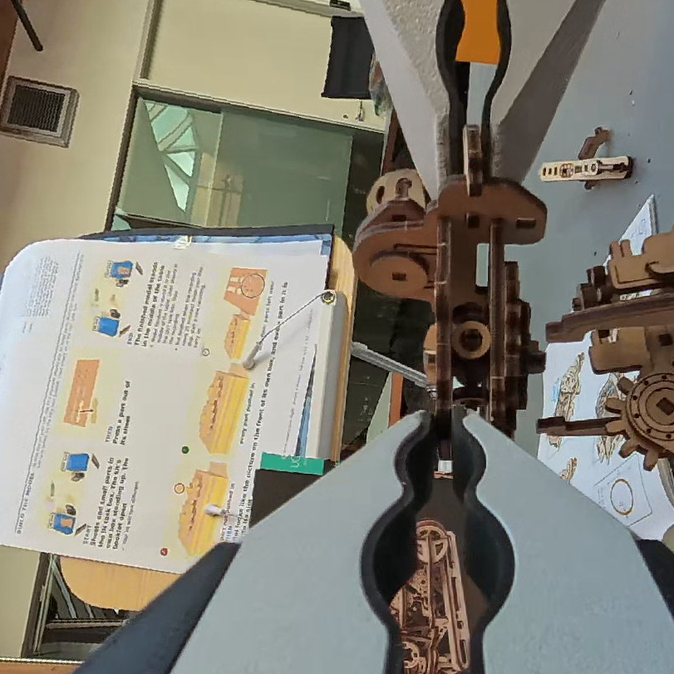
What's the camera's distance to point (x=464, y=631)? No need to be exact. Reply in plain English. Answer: 0.38 meters, roughly.
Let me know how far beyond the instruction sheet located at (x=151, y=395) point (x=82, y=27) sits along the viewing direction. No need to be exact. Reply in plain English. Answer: 4.82 meters behind.
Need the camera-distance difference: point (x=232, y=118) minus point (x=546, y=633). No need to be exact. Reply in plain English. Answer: It's 5.29 meters farther away.
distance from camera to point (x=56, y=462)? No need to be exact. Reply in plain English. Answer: 0.62 meters from the camera.
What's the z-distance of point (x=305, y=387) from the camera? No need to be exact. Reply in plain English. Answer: Roughly 0.57 meters from the viewpoint.
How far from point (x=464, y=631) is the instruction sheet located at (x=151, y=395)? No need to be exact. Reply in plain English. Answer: roughly 0.35 meters
